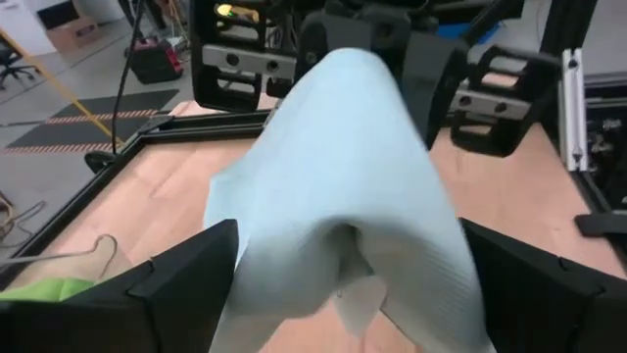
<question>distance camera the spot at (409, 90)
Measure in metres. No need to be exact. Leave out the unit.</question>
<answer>0.14</answer>
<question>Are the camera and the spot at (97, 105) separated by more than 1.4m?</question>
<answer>Yep</answer>
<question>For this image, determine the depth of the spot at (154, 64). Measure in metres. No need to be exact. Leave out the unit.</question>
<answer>3.49</answer>
